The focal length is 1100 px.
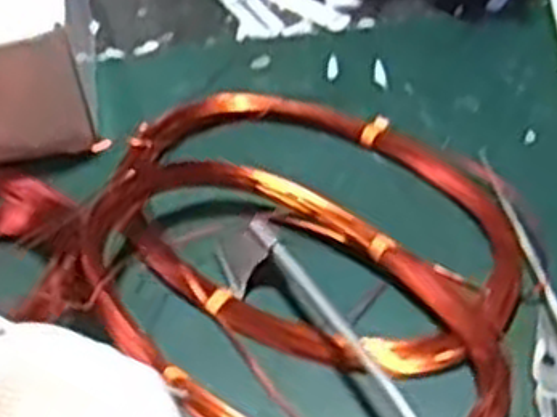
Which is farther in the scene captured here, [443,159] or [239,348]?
[443,159]

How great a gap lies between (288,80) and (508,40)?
0.128 m

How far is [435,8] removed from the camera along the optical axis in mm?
654

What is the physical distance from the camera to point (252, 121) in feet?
1.916

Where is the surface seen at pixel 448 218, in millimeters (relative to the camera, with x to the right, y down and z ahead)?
(85, 5, 546)

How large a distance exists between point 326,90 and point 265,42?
54 mm

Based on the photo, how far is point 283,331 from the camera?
0.504m

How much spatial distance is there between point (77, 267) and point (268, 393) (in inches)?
3.96

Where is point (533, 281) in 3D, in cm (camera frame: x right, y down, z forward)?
(12.0, 3.4, 51.4)

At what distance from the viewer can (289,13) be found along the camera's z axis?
0.658 metres

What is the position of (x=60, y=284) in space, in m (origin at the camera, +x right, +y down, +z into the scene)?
(-0.093, 0.033, 0.477)

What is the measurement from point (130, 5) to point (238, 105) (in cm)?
13.4

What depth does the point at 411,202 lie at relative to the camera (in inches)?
21.79

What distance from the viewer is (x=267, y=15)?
65.8cm

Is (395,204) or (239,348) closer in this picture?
(239,348)

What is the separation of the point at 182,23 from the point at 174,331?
226mm

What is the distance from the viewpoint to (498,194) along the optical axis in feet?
1.820

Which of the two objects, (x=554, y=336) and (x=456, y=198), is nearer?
(x=554, y=336)

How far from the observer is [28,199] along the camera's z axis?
534mm

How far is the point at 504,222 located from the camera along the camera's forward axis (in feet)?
1.772

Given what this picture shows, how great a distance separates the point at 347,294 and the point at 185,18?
0.234 metres
